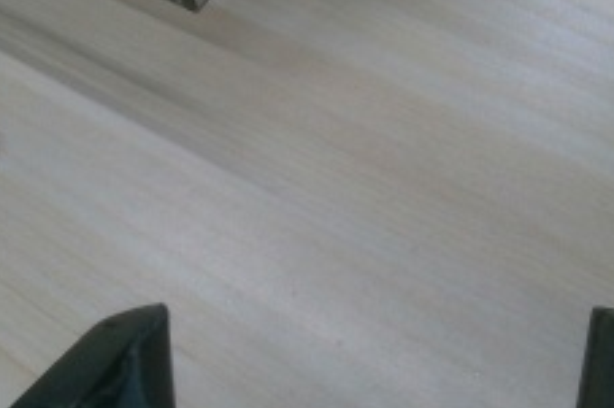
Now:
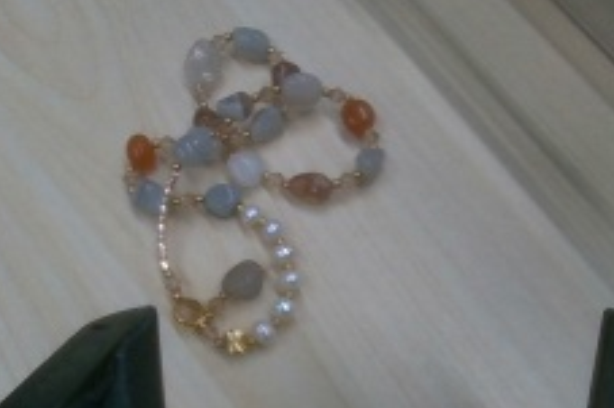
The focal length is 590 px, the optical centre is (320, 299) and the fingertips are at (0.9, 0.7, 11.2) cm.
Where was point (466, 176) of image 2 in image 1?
[70, 124]
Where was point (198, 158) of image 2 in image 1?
out of view
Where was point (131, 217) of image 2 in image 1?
out of view
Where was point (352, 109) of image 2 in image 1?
out of view
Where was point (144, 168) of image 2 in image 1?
out of view
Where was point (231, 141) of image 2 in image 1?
out of view
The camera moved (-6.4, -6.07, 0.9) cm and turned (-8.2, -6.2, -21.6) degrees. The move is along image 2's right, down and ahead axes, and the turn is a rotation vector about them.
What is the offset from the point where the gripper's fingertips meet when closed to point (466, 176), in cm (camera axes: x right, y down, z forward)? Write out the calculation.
Match in image 1: (70, 124)
Lens distortion: small
With the camera's turn undone = (70, 124) rotated by (8.2, 6.2, 21.6) degrees = (227, -36)
Shift in x = 227 − 466 = -239 px
Pixels from centre = 227 − 320 = -93 px
Depth = (focal length × move right − pixels from centre × move ahead) ÷ shift = (590 × (-6.4) − (-93) × 0.9) ÷ (-239) = (-3776 − (-83.7)) ÷ (-239) = -3692.3 ÷ (-239) = 15.4 cm
Right of the camera = (x − centre x) × depth ÷ focal length = (466 − 320) × 15.4 ÷ 590 = 3.8 cm
Down from the camera = (y − centre y) × depth ÷ focal length = (176 − 299) × 15.4 ÷ 590 = -3.2 cm
Offset = (right, down, depth) − fingertips = (3.8, -3.2, 15.4) − (0.9, 0.7, 11.2) = (2.9, -3.9, 4.2) cm
Is that point where the fingertips would close? no
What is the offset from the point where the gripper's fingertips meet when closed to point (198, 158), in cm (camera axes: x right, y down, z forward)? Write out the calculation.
Match in image 1: out of view, so can't triangulate
Estimated depth ≈ 15.1 cm
Right of the camera = (x − centre x) × depth ÷ focal length = (198 − 320) × 15.1 ÷ 590 = -3.1 cm
Down from the camera = (y − centre y) × depth ÷ focal length = (158 − 299) × 15.1 ÷ 590 = -3.6 cm
Offset = (right, down, depth) − fingertips = (-3.1, -3.6, 15.1) − (0.9, 0.7, 11.2) = (-4.0, -4.3, 3.9) cm
Is that point where the fingertips would close? no
